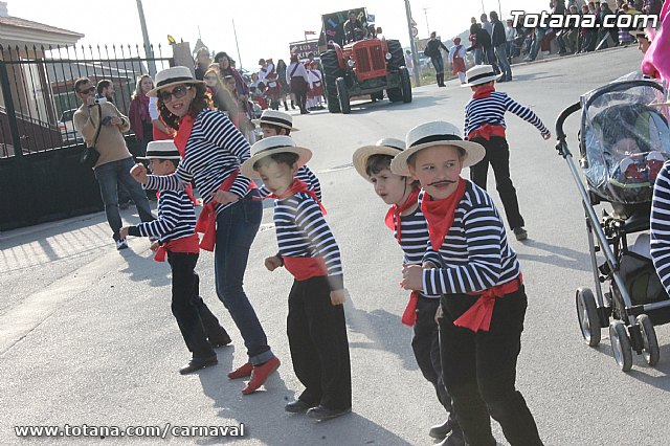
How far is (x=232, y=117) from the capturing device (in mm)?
15016

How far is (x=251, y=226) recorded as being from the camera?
19.8 ft

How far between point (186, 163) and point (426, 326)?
7.67ft

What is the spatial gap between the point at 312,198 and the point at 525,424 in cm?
202

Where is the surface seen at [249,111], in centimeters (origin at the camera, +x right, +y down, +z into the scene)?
(-162, -212, 1822)

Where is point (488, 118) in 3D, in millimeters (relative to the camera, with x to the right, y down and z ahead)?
(1410, -957, 8797)

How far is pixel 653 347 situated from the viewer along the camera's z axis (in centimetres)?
515

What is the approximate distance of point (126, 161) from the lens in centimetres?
1230

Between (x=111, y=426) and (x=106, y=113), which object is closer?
(x=111, y=426)

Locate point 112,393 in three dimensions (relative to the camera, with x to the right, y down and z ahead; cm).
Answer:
(-148, 113, 637)

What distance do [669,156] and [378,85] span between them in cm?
2161

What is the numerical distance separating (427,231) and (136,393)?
272cm

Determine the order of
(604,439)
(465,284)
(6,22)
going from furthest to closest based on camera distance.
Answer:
(6,22) → (604,439) → (465,284)

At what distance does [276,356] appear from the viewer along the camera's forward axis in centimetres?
664

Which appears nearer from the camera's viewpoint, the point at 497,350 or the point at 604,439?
the point at 497,350

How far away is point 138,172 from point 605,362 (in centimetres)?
317

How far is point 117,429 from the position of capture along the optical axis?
5.67 meters

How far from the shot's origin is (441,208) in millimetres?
3820

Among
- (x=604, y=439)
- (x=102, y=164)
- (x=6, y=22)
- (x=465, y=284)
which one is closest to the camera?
(x=465, y=284)

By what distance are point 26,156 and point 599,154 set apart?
11509 mm

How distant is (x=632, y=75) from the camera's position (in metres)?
6.15

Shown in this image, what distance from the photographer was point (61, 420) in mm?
5957
